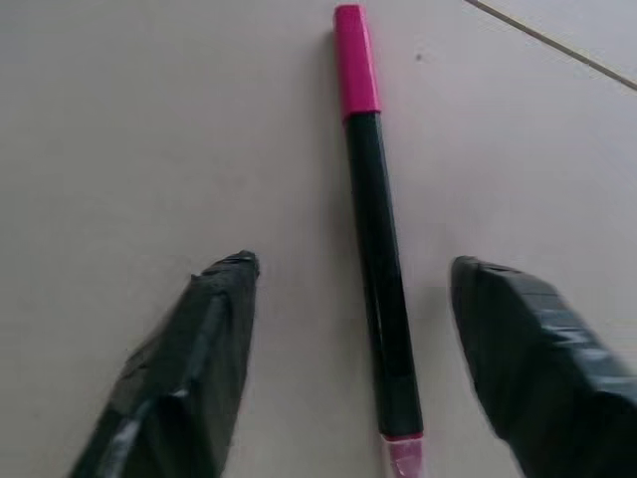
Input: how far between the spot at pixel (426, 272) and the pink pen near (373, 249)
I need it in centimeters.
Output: 1.6 cm
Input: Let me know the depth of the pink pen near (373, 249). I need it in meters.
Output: 0.103 m
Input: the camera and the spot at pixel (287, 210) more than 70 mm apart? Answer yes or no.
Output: yes
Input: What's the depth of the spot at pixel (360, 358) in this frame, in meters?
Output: 0.102 m
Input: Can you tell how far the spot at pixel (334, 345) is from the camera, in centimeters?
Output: 10.1 cm
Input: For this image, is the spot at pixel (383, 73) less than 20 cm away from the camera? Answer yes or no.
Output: yes
